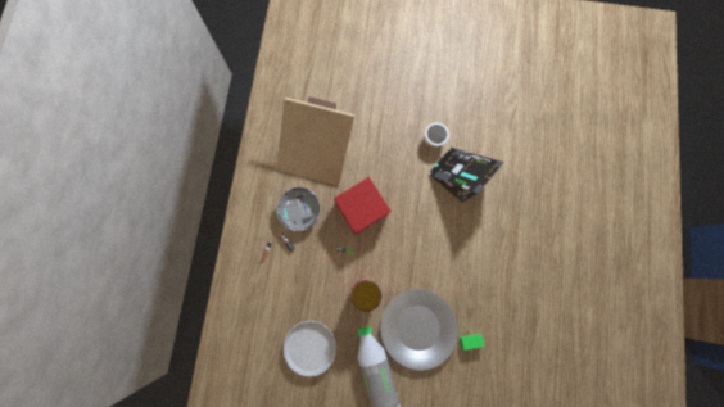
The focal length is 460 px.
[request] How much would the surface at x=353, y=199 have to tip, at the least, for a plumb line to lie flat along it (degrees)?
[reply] Around 90°.
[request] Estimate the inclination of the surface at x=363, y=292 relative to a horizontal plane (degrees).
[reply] Around 1°.
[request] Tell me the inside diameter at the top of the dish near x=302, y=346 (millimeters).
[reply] Around 118 millimetres.
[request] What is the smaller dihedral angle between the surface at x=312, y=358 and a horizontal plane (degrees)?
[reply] Around 0°.
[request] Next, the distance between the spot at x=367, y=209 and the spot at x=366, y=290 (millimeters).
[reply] Around 183 millimetres.
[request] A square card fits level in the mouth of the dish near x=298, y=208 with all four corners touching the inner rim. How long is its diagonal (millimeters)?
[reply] Around 103 millimetres.
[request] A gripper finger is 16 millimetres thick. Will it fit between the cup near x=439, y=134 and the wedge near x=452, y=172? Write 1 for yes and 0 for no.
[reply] 1
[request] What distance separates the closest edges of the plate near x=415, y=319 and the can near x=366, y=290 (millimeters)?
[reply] Around 27 millimetres.
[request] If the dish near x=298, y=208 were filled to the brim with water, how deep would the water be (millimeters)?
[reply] Around 30 millimetres.
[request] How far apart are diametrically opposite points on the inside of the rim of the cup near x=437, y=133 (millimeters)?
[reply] Around 50 millimetres.
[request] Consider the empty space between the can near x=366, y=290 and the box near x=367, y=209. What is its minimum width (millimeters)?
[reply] Around 105 millimetres.
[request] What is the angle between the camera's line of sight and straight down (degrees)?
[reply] Around 9°.
